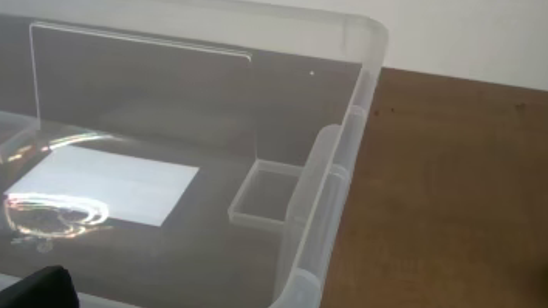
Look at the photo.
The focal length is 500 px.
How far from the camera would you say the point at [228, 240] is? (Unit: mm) 355 millimeters.
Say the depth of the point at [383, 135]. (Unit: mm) 479 millimeters.
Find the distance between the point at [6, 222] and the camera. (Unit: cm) 36.8 centimeters.
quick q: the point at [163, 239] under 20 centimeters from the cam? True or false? False.
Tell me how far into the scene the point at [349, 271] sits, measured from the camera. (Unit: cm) 33.7 centimeters.
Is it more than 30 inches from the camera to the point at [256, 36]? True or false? False.
